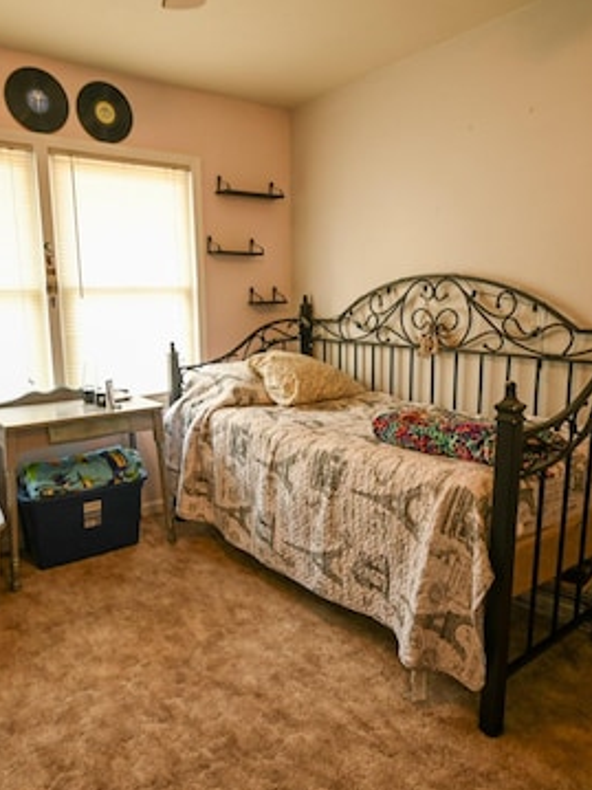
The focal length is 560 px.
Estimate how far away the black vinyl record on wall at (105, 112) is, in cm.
294.5
